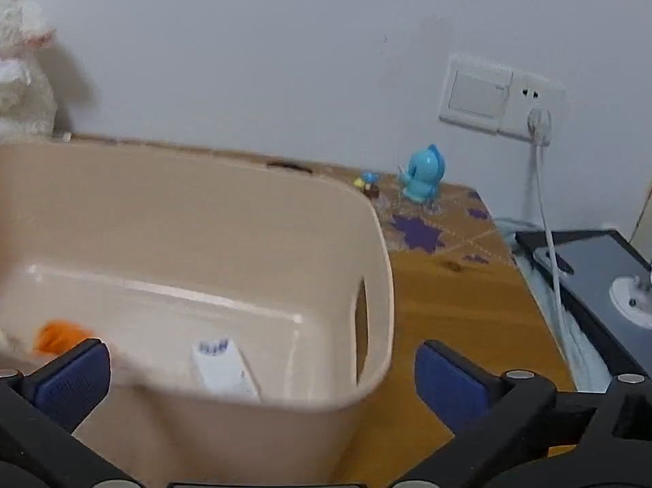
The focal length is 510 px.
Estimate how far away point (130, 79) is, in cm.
65.3
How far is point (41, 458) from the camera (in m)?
0.063
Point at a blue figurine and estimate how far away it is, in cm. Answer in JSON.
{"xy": [426, 169], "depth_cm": 59.3}
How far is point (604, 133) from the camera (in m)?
0.624
